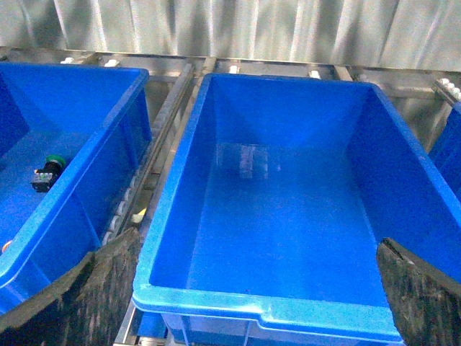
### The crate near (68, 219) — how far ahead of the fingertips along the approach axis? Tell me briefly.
8.3in more.

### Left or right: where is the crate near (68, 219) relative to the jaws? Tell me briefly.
Left, no doubt.

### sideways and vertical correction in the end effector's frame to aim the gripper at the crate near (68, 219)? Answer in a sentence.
Move 8.4in to the left and 6.2in down.

